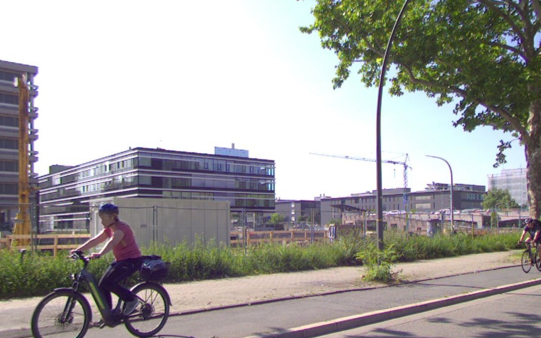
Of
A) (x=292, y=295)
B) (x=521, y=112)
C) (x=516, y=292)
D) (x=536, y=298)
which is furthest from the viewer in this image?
(x=521, y=112)

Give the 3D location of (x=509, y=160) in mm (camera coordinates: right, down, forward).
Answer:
(11033, -320, 23461)

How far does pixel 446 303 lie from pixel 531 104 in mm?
15356

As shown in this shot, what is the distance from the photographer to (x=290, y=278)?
515 inches

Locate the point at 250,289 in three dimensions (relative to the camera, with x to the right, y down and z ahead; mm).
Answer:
(-429, 2569, 10883)

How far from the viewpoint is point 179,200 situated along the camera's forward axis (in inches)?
865

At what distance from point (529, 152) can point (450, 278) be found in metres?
11.4

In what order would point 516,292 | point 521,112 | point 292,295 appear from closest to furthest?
point 292,295
point 516,292
point 521,112

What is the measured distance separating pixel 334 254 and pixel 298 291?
652 centimetres

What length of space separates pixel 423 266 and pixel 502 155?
958cm

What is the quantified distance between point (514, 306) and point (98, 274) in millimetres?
7705

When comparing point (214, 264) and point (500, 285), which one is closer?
point (500, 285)

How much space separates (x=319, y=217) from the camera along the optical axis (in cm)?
1946

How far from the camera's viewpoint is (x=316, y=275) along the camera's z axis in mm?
13505

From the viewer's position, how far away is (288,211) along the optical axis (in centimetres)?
1819

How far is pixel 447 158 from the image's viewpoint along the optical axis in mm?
25487

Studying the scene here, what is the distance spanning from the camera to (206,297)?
9.77m

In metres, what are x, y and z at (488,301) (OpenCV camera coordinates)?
(4.53, 2.65, 10.31)

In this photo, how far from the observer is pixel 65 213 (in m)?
12.8

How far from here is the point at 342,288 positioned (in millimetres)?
11293

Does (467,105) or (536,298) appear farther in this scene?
(467,105)

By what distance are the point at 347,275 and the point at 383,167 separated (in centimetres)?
302

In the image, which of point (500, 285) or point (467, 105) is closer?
point (500, 285)
